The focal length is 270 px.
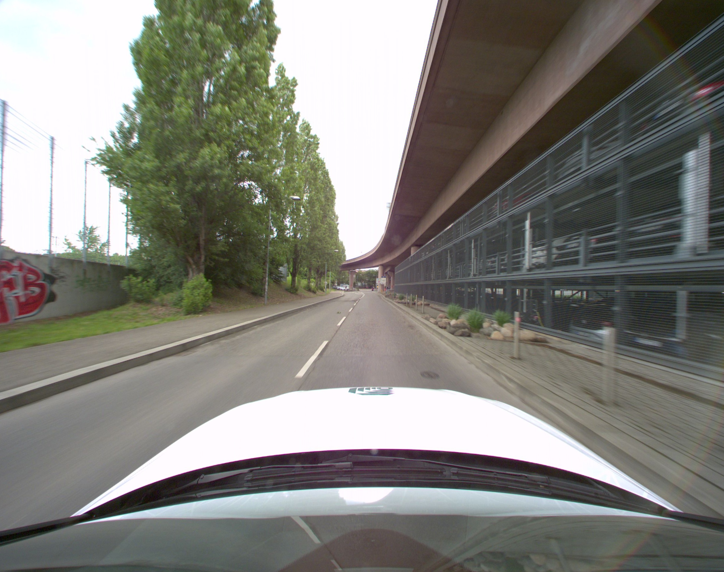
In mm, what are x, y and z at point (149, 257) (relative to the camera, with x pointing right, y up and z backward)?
(-14346, 1782, -17848)

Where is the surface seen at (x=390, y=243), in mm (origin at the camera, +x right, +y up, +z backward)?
(5012, 8862, -59203)

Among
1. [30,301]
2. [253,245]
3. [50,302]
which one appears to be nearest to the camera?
[30,301]

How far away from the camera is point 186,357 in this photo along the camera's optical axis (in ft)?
19.1

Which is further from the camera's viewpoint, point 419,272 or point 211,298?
point 419,272

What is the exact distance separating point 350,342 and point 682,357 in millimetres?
6566

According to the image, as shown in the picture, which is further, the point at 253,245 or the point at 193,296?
the point at 253,245

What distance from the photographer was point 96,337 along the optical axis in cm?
710

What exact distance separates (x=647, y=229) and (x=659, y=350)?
7.83 feet

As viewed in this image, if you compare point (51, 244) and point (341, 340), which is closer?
point (341, 340)

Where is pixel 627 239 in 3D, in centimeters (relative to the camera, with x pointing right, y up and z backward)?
(592, 101, -616)

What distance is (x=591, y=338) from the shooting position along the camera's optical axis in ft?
22.3

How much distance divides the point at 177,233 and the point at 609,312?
19.0m

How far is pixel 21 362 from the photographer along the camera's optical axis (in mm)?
4702

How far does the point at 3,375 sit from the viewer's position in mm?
4048

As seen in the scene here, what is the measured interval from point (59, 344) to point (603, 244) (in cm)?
1331

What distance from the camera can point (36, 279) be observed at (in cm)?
1090

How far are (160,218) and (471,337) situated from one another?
1410 centimetres

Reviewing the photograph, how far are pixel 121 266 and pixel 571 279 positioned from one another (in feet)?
80.4

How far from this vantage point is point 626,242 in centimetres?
660

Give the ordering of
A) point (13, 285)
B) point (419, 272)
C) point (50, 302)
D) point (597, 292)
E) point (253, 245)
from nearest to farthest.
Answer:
point (597, 292)
point (13, 285)
point (50, 302)
point (253, 245)
point (419, 272)

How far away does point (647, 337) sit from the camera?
6025mm

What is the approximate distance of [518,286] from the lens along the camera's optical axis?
10396 mm
